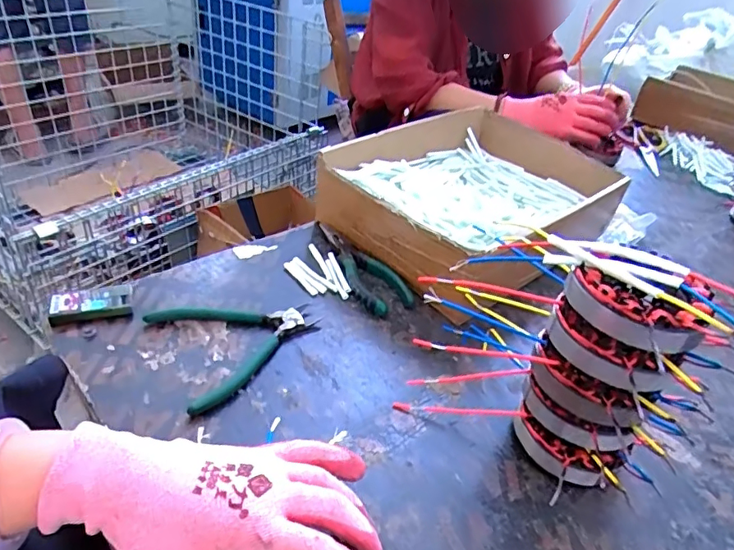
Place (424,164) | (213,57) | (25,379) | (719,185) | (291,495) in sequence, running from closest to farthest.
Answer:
(291,495), (25,379), (424,164), (719,185), (213,57)

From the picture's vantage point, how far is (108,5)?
1375mm

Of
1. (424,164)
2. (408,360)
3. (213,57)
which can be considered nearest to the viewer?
(408,360)

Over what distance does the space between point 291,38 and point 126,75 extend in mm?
521

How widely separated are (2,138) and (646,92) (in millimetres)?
1616

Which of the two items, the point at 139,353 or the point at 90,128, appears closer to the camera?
the point at 139,353

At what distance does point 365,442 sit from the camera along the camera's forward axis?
403mm

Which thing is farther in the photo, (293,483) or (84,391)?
(84,391)

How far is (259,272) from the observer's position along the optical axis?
1.794 feet

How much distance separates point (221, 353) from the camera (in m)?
0.451

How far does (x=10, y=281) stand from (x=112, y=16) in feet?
2.664

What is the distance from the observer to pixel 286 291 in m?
0.530

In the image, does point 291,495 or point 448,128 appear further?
point 448,128

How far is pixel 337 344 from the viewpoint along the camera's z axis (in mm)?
485

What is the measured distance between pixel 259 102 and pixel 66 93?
542mm

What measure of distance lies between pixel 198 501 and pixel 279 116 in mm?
1358

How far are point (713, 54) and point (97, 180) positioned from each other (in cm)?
159.0

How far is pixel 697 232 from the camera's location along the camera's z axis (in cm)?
76.1

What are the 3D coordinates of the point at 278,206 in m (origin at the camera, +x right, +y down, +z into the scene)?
(-0.204, -0.159, 1.219)

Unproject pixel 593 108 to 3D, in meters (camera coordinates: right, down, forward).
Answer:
(0.353, -0.260, 0.823)

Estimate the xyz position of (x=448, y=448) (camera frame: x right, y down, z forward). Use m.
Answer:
(0.064, 0.136, 0.413)

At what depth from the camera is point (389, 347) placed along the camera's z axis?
19.06 inches

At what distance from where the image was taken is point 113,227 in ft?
3.409
